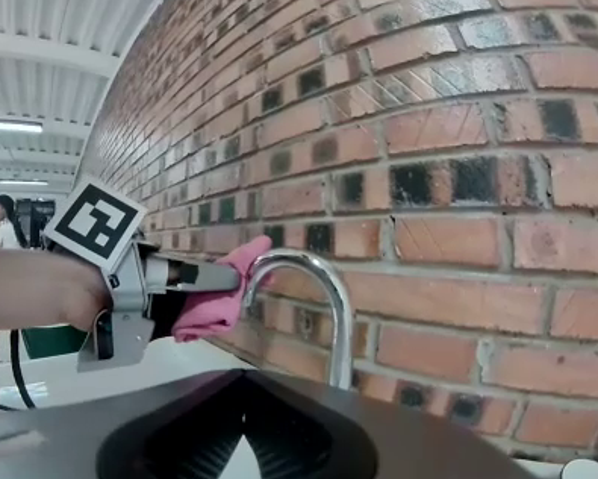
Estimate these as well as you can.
- Measure the straight-line distance from point x=168, y=279 to point x=124, y=132. In millimeters, please. Answer in a sentence.
- A string stretched from point x=168, y=279 to point x=124, y=132 would measure 1193 mm.
- In this picture, how far from the camera is point x=46, y=165? In millimeters, please. Answer in a sentence.
- Looking through the camera, point x=46, y=165 is about 2499 mm away.
- is point x=236, y=184 more distant from the lens than point x=124, y=132
(Y/N)
- N
- If I'm looking through this camera, how far away is point x=59, y=100? In millimeters, please. Answer in a sentence.
- Point x=59, y=100 lies at roughly 1626 mm from the camera.
- How much distance separates the camera from point x=280, y=356? In millimeters, please. Answer in a sentence.
- Point x=280, y=356 lies at roughly 342 mm from the camera.
- Estimate how far from the lens point x=168, y=279 is. In millimeters, please. Answer in a sentence.
- The distance between the lens and point x=168, y=279 is 185 mm.
